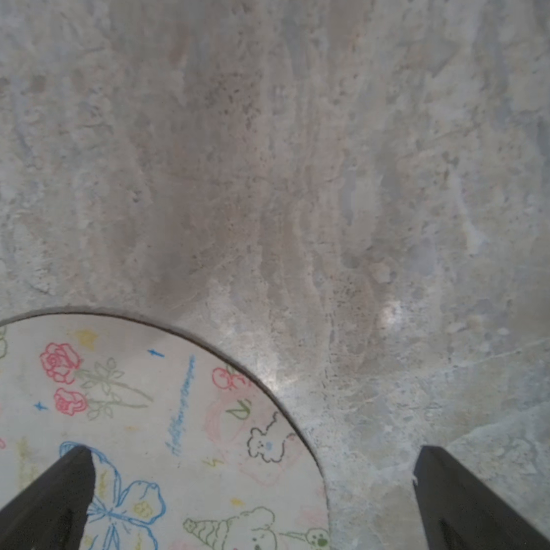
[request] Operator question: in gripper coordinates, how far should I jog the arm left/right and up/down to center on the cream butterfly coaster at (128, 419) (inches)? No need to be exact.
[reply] It's 2 inches to the left and 1 inch down.
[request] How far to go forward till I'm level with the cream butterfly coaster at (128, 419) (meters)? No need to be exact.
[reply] Close to 0.03 meters.
